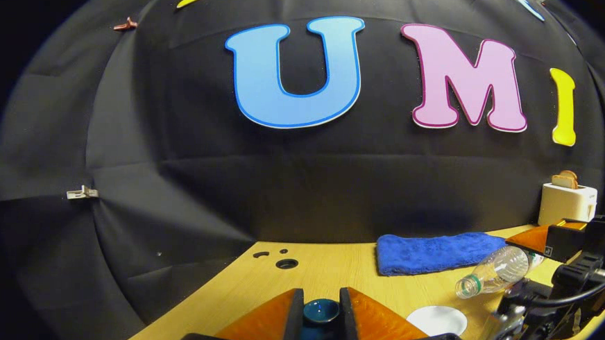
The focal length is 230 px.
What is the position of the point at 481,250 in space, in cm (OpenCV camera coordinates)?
(40.7, 20.0, 34.6)

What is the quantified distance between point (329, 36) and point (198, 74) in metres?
0.347

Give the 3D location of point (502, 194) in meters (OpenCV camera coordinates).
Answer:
(0.535, 0.061, 0.404)

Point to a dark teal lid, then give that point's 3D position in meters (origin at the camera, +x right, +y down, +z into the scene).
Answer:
(320, 316), at (0.009, 0.098, 0.103)

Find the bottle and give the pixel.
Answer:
[492, 272]

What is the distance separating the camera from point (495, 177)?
1.311 feet

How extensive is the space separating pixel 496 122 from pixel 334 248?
0.574m

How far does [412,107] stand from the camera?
42.1 cm

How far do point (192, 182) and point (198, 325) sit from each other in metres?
0.440

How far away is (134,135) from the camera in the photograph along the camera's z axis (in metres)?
0.520

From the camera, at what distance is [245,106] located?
0.470 metres

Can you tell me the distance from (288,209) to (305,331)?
466 mm

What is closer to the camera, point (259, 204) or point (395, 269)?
point (395, 269)

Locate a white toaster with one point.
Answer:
[567, 200]

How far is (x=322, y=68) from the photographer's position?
1.429ft

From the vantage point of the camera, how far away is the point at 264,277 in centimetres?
41.3

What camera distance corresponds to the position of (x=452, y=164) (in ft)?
1.390

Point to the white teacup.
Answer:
(437,320)

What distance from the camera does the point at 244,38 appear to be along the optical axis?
0.447 metres

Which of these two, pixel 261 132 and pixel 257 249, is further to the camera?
pixel 257 249

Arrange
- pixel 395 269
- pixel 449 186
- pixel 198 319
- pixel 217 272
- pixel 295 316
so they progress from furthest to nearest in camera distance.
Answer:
1. pixel 217 272
2. pixel 449 186
3. pixel 395 269
4. pixel 198 319
5. pixel 295 316
